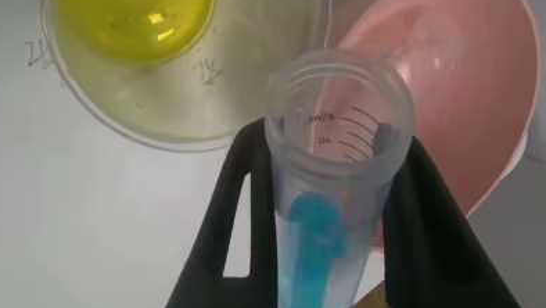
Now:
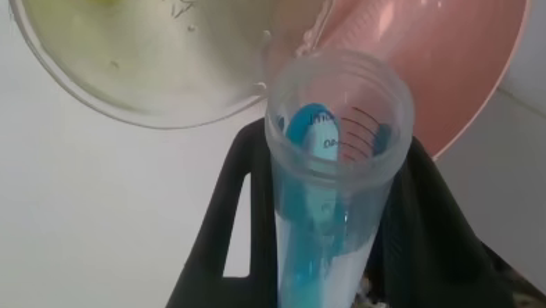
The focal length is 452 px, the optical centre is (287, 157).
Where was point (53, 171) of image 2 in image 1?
[90, 228]
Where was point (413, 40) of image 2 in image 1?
[433, 103]
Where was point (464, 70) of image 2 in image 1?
[486, 128]
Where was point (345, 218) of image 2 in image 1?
moved
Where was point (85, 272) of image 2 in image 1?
out of view
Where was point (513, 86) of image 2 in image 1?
out of view
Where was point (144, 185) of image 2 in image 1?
[175, 246]
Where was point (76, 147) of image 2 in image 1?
[112, 205]
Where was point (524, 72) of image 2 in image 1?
out of view
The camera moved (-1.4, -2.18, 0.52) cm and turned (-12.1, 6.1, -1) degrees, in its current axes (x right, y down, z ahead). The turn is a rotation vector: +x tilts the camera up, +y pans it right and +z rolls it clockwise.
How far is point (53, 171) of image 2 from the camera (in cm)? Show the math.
In image 1: (90, 228)
Lens distortion: small
With the camera's turn undone = (90, 228) rotated by (12.1, -6.1, 1) degrees = (32, 129)
Shift in y = 129 − 171 = -42 px
Pixels from centre = 129 − 157 = -28 px
Depth = (focal length × move down − pixels from centre × move ahead) ÷ shift = (452 × (-2.18) − (-28) × 0.52) ÷ (-42) = (-985.36 − (-14.56)) ÷ (-42) = -970.8 ÷ (-42) = 23.1 cm
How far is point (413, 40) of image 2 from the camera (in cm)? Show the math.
In image 1: (433, 103)
Lens distortion: small
With the camera's turn undone = (433, 103) rotated by (12.1, -6.1, 1) degrees = (389, 7)
Shift in y = 7 − 40 = -33 px
Pixels from centre = 7 − 157 = -150 px
Depth = (focal length × move down − pixels from centre × move ahead) ÷ shift = (452 × (-2.18) − (-150) × 0.52) ÷ (-33) = (-985.36 − (-78)) ÷ (-33) = -907.36 ÷ (-33) = 27.5 cm
